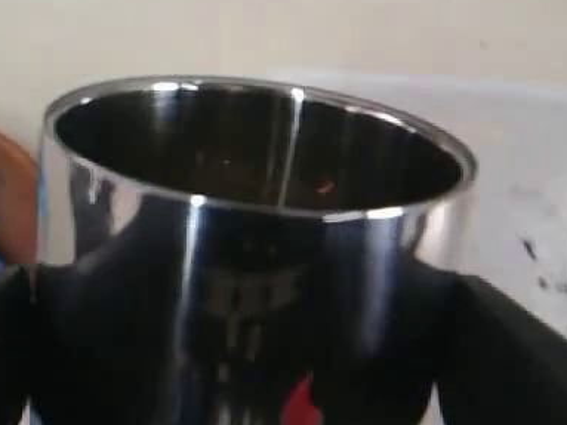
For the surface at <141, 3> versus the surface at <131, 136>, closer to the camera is the surface at <131, 136>.
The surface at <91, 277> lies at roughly 3.6 inches from the camera.
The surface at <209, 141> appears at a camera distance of 5.8 inches.
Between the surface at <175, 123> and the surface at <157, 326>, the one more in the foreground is the surface at <157, 326>.
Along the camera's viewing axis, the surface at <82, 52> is 14.1 inches out.
